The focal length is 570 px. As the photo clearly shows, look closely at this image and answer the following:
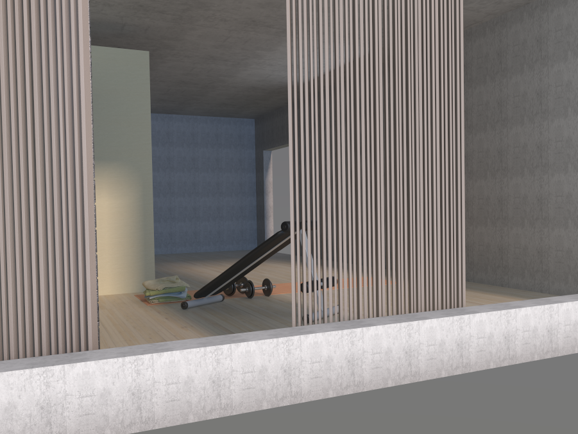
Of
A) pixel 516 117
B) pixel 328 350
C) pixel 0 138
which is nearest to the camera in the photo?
pixel 0 138

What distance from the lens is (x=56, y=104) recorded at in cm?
238

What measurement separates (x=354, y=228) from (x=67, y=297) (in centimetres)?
141

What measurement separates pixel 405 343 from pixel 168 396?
1193mm

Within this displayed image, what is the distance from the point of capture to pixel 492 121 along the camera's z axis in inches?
232

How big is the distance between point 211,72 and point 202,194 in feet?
13.2

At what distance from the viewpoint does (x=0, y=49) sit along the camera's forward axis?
89.5 inches

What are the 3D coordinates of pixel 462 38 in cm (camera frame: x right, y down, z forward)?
(98, -101, 323)

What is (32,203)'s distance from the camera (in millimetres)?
2318

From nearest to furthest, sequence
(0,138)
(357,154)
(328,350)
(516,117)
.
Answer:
(0,138) < (328,350) < (357,154) < (516,117)

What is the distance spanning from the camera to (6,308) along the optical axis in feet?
7.50

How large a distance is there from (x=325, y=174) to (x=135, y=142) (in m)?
3.97

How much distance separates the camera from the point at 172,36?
6355 millimetres

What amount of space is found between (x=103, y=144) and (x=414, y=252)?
3.85m

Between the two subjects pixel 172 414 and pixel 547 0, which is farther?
pixel 547 0

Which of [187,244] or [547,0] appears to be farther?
[187,244]

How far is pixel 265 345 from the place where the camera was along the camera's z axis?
99.1 inches

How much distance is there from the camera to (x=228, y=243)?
11.9 metres

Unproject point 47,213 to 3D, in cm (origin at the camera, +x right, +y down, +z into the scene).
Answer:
(-99, -1, 235)

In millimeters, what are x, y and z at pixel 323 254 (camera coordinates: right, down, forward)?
(176, 190, 2875)

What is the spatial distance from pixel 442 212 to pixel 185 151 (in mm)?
8920

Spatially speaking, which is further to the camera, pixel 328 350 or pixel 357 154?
pixel 357 154

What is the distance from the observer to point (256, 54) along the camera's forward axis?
7.10 meters
